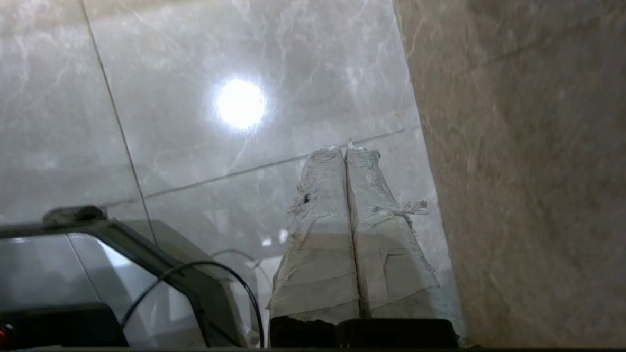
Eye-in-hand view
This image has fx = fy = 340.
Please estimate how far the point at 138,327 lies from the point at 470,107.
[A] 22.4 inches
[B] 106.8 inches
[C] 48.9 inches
[A] 22.4 inches
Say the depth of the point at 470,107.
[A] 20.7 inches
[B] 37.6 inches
[A] 20.7 inches
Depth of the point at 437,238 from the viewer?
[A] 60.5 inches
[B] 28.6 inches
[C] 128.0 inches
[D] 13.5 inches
[B] 28.6 inches
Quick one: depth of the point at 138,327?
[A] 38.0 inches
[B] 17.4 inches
[B] 17.4 inches
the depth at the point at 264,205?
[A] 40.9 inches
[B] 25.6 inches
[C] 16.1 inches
[B] 25.6 inches
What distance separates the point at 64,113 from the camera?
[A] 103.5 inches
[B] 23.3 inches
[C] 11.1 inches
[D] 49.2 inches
[B] 23.3 inches
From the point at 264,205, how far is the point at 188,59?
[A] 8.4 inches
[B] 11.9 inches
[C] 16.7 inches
[B] 11.9 inches
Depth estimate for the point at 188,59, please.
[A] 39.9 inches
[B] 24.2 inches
[B] 24.2 inches
